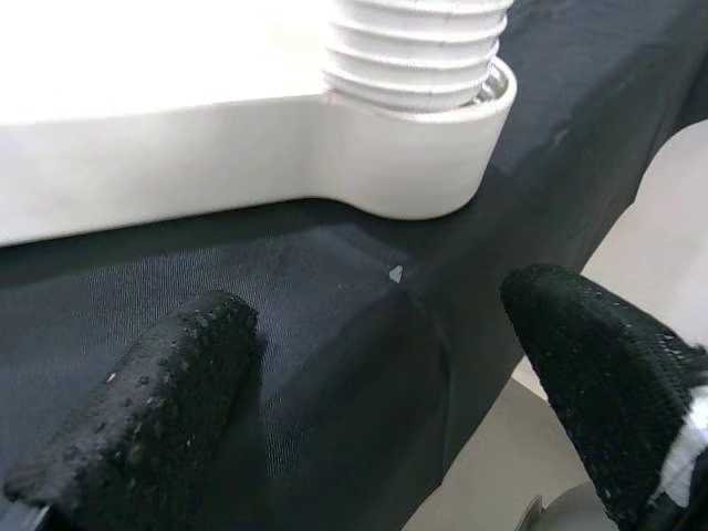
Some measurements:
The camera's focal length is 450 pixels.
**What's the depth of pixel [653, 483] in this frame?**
0.060 meters

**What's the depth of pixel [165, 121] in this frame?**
0.112 meters

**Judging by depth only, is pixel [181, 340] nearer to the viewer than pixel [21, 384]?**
yes

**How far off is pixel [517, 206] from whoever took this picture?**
0.164 meters

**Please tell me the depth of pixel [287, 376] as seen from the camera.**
0.103 meters

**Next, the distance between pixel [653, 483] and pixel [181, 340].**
0.071 meters

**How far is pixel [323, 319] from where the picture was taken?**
0.115 meters

